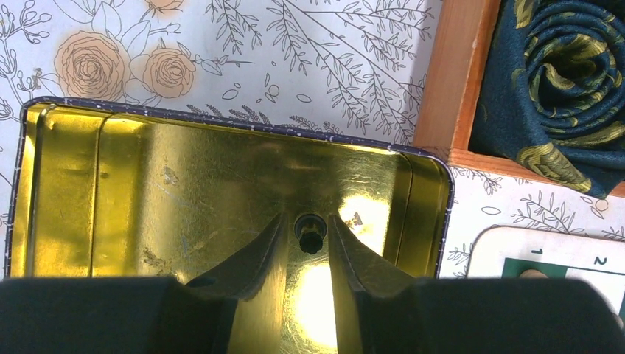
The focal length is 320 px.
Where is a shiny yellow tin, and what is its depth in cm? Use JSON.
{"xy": [152, 187], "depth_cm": 17.1}
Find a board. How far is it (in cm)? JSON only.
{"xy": [513, 250], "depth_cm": 18.0}
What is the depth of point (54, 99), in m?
0.12
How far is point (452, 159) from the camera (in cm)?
12.6
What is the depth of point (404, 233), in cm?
16.9
